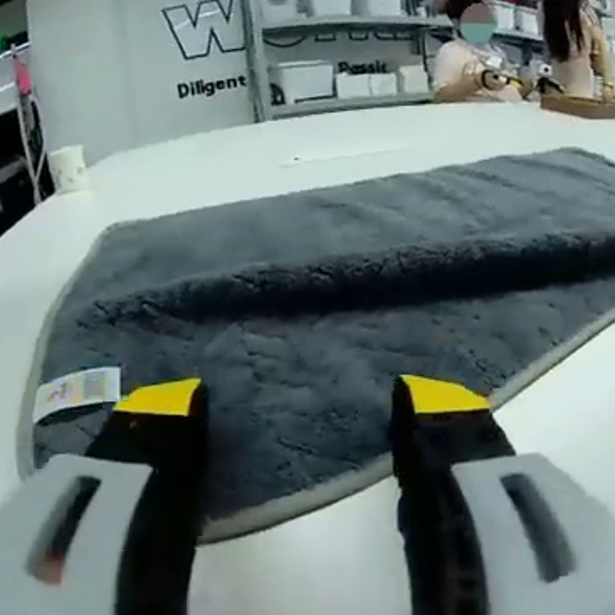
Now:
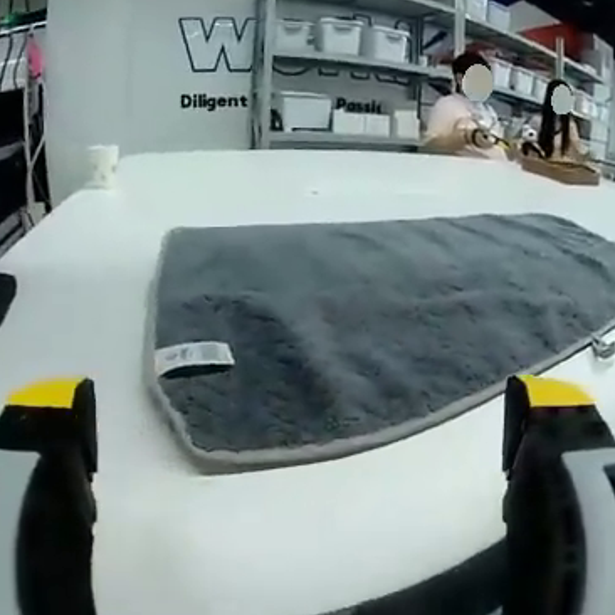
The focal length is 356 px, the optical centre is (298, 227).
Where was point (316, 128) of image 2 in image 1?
[320, 96]
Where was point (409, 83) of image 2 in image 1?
[411, 37]
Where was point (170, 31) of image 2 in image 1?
[156, 23]
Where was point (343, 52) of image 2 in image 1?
[336, 14]
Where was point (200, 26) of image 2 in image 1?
[186, 12]
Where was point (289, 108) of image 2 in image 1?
[289, 80]
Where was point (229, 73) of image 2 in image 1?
[222, 54]
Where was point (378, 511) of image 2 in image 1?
out of view
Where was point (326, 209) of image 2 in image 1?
[306, 175]
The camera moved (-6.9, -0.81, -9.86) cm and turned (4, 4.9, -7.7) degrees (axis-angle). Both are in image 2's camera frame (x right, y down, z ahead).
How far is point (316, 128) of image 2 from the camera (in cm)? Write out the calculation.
Match in image 1: (320, 96)
Lens distortion: too large to triangulate
Depth ≈ 256.8 cm
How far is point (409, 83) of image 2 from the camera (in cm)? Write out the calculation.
Match in image 1: (411, 37)
Lens distortion: too large to triangulate
Depth ≈ 303.7 cm
